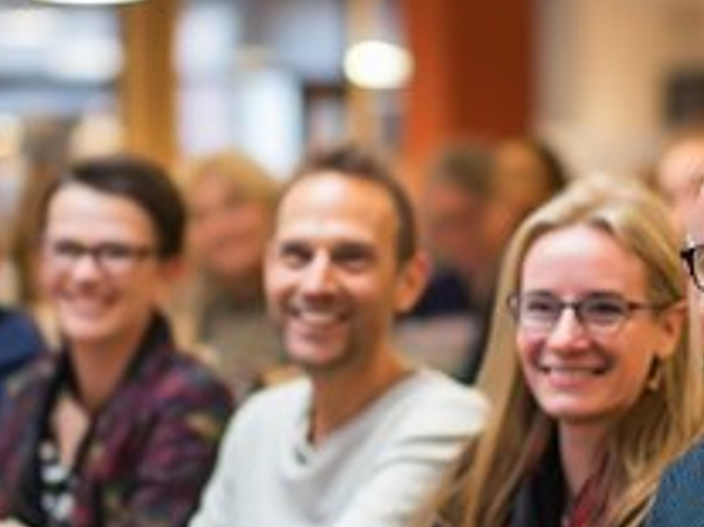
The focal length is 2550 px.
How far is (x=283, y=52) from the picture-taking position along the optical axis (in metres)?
15.2

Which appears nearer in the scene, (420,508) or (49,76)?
(420,508)

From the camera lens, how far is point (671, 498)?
2.37 meters

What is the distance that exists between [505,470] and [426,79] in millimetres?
7049

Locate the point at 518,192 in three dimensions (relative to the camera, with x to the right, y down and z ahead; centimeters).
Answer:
(44, -19, 670)

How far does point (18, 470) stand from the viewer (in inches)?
155

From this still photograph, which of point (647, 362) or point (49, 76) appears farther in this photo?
point (49, 76)

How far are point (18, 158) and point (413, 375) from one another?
37.1 feet

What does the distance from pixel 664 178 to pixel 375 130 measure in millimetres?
9303

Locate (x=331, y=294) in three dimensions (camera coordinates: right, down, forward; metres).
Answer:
(-0.03, 0.04, 3.40)

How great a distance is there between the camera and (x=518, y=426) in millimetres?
2995

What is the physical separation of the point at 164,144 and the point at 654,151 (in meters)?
2.86

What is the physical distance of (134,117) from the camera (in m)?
14.5

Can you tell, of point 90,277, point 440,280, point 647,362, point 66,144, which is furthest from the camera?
point 66,144

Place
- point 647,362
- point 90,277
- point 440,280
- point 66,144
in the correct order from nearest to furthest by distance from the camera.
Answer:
1. point 647,362
2. point 90,277
3. point 440,280
4. point 66,144

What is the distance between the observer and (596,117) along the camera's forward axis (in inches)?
583

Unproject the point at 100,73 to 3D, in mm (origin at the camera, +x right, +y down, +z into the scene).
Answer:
(-1437, -1088, 14711)

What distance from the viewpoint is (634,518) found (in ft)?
8.80

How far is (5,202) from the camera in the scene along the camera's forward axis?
1371 cm

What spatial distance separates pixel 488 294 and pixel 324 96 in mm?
9677

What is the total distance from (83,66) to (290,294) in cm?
1145

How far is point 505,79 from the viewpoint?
10002mm
